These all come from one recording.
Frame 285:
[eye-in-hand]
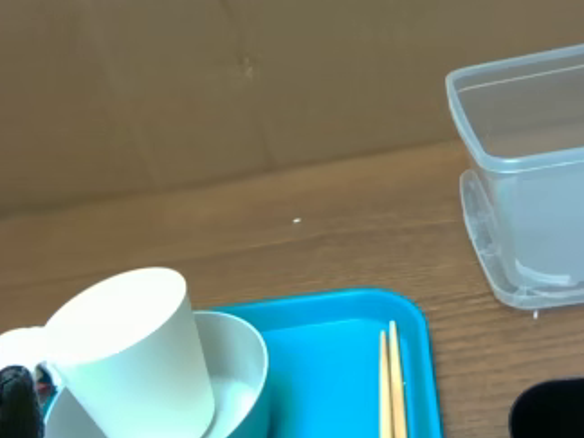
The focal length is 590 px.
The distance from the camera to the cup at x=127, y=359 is 28.2 cm.
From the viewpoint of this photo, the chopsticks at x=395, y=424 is 31.2 cm away.
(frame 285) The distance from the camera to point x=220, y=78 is 61.1 cm.
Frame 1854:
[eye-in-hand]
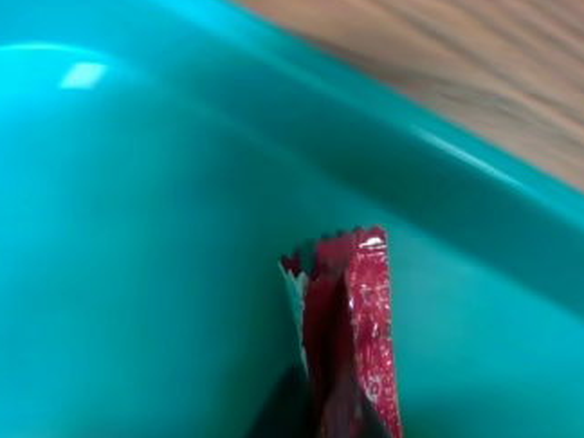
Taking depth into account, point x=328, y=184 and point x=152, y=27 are 4.0 cm apart.
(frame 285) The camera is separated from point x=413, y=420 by 31.2 cm.
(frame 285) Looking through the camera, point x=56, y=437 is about 30.8 cm away.
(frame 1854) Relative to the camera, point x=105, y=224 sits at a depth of 10.4 cm.
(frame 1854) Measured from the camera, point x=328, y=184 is 10.3 cm away.
